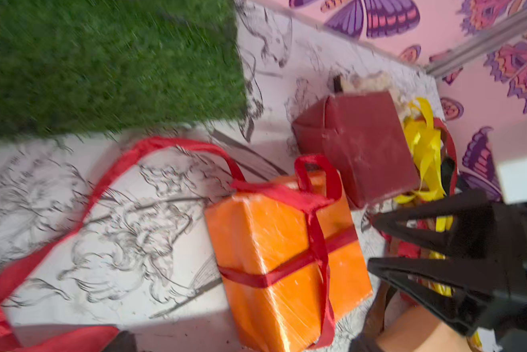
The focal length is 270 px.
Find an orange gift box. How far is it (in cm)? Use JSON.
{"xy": [258, 229], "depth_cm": 22.7}
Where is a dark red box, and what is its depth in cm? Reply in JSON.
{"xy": [351, 129], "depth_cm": 32.7}
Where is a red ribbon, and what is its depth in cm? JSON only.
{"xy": [82, 342], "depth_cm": 21.6}
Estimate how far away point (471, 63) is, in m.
0.655
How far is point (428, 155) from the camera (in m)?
0.490
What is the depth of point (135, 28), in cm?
27.8
